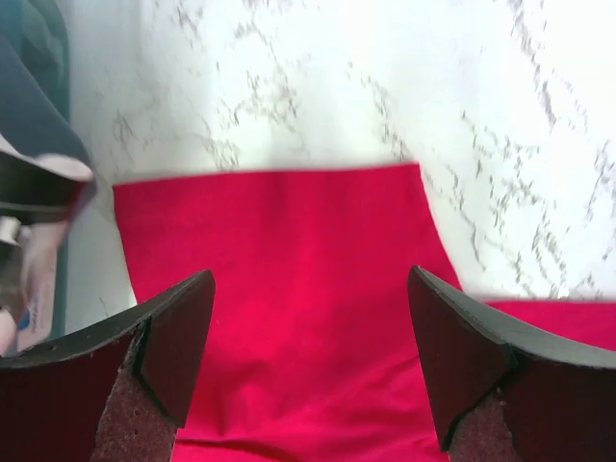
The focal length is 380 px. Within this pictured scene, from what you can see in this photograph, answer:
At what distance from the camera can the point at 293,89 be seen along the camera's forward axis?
0.757ft

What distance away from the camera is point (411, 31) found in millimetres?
227

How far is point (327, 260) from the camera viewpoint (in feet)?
0.776

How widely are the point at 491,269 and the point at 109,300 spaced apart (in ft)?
0.804

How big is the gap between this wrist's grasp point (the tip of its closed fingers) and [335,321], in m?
0.096

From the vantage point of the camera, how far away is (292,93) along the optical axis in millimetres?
231

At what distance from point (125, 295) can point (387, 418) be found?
0.185 meters

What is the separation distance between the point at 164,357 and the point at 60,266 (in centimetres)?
18.0

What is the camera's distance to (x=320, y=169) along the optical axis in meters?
0.234

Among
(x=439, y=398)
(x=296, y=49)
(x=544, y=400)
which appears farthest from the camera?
(x=296, y=49)

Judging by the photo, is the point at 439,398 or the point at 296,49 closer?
the point at 439,398

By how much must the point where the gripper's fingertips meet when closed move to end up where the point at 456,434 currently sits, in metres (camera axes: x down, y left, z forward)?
(0.036, -0.040, -0.049)

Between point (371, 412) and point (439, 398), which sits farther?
point (371, 412)

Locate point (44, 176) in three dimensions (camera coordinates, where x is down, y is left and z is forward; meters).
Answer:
(-0.019, 0.090, 0.125)

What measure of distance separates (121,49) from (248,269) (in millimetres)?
157

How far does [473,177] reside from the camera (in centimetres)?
23.2

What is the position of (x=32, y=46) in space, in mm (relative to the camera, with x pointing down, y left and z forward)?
(-102, 154, 205)

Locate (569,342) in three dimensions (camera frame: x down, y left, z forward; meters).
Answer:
(0.024, -0.056, 0.081)

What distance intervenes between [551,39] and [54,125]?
10.78 inches

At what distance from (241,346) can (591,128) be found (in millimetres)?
257

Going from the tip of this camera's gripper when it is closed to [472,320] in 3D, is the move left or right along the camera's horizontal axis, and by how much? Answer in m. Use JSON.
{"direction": "right", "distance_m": 0.041}

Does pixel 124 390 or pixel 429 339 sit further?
pixel 429 339

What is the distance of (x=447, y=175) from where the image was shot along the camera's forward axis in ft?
0.763

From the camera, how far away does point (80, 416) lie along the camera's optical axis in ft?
0.213

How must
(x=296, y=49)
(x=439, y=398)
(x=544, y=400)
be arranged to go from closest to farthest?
1. (x=544, y=400)
2. (x=439, y=398)
3. (x=296, y=49)

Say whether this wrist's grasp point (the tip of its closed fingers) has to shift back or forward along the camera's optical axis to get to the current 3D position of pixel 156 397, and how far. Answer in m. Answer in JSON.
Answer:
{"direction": "back", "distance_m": 0.054}

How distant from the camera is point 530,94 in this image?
22.8 cm
